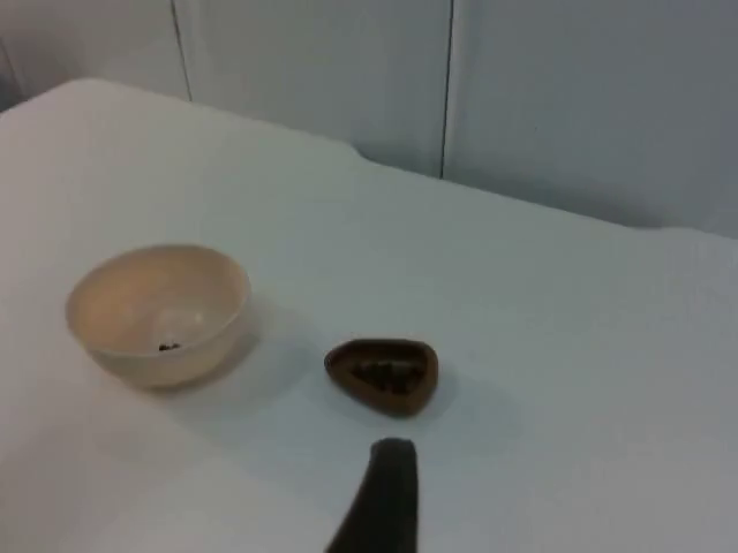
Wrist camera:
Prompt: Estimate the bowl at 157,313's real width, not how big it looks in the image. Give it in cm.
Response: approximately 14.0cm

Prompt: Find the distance between the bowl at 157,313 and the camera. Give it in cm.
Response: approximately 64.5cm

